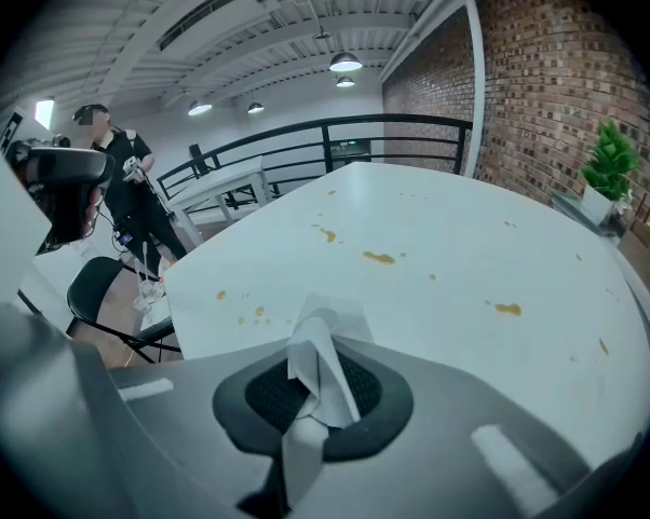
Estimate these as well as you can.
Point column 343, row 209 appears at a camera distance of 24.9 centimetres.
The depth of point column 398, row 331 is 10.8 centimetres.
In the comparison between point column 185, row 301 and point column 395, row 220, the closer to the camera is point column 185, row 301.
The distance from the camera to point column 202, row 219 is 219.7 centimetres.
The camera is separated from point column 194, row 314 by 13.8 centimetres.
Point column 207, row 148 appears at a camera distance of 372.6 centimetres.
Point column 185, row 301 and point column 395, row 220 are 28.8 centimetres apart.
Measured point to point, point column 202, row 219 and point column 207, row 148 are 365.1 centimetres apart.
